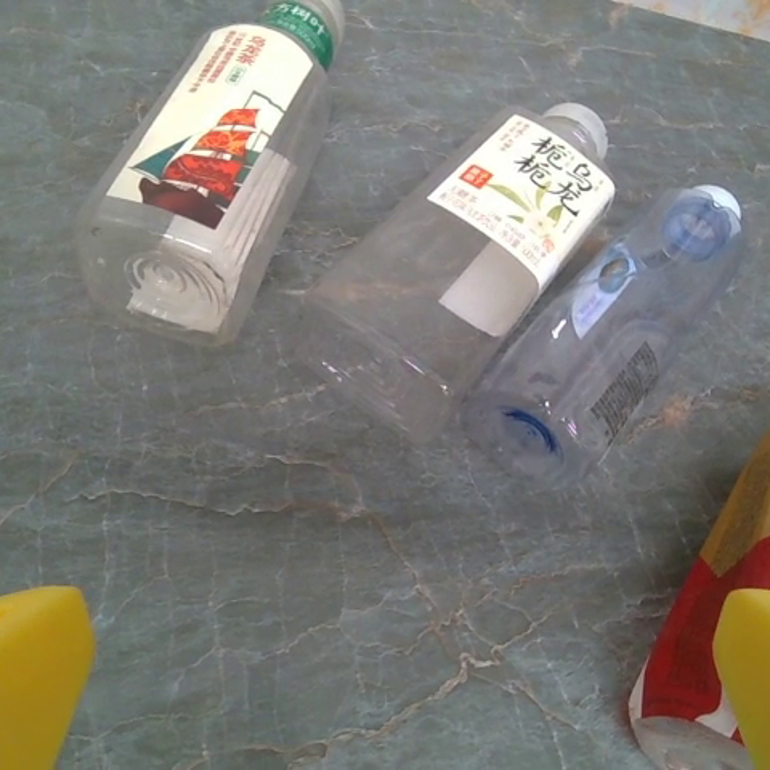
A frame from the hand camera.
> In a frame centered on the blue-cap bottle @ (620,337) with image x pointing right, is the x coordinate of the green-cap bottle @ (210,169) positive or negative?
negative
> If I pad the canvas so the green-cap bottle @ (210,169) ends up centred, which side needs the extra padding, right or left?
left
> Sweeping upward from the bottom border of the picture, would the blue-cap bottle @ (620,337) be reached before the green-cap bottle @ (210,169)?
yes
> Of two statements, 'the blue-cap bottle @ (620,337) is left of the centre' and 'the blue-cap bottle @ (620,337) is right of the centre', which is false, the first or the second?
the first
